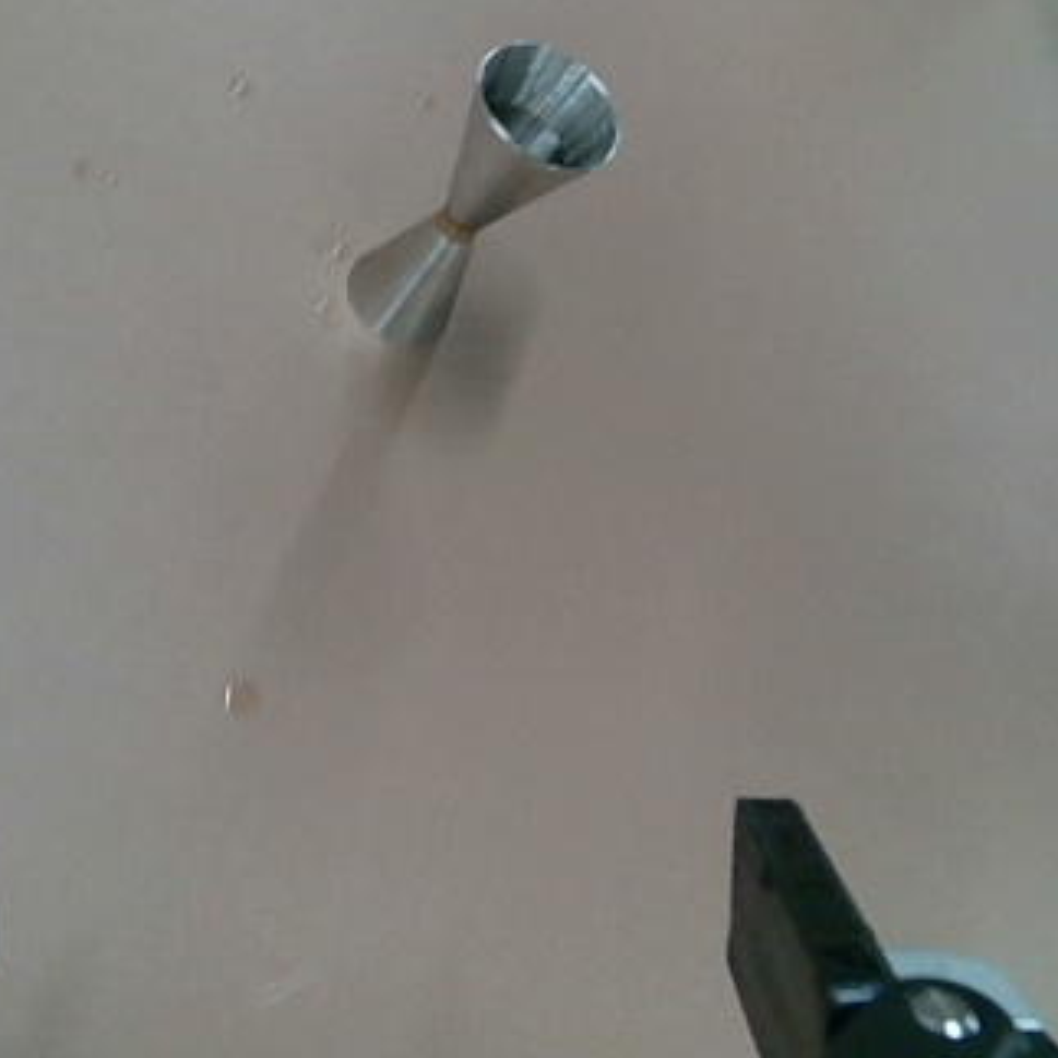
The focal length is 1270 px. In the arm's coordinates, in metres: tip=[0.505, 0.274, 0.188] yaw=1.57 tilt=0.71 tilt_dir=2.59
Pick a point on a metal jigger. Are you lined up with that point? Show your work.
Metal jigger: at (545, 129)
Where the gripper would land if lowered straight down: (93, 930)
Error right in the picture ≈ 0.094 m
Error up in the picture ≈ 0.216 m
Picture right, in the arm's axes = (cos(yaw), sin(yaw)) = (cos(1.57), sin(1.57)) = (0.001, 1.000)
Picture up, in the arm's axes = (-sin(yaw), cos(yaw)) = (-1.000, 0.001)
Move = error right · picture right + error up · picture up = 0.094 · (0.001, 1.000) + 0.216 · (-1.000, 0.001) = (-0.216, 0.094) m
Target = tip + move = (0.505, 0.274) + (-0.216, 0.094) = (0.289, 0.368) m
Length of the move = √((-0.216)² + 0.094²) = 0.236 m
Lined up (within 0.02 m)? 0.236 ≥ 0.02, so no
